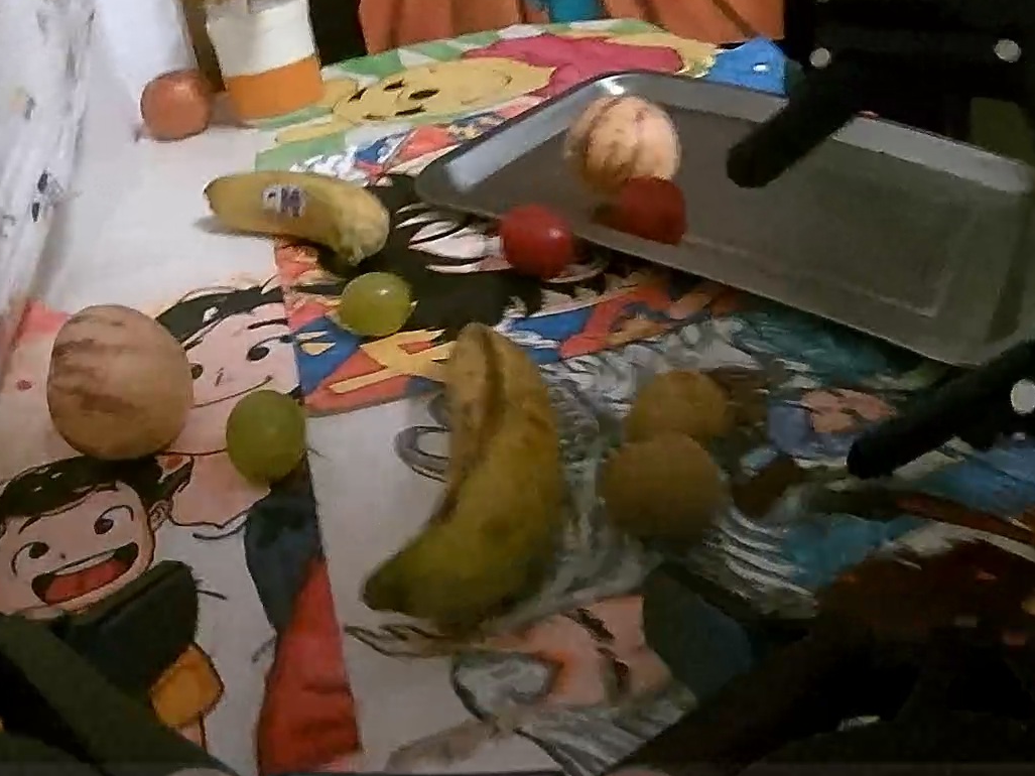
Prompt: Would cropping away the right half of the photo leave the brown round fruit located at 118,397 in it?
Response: yes

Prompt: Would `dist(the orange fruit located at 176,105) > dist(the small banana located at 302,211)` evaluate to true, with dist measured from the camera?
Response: yes

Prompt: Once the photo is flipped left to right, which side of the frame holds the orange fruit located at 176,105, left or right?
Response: right

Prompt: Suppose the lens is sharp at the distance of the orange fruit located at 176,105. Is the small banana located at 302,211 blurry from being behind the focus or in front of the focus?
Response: in front of the focus

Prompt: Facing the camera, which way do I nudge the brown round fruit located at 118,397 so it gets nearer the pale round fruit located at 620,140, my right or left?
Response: left

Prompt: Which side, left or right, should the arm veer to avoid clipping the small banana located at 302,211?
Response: right

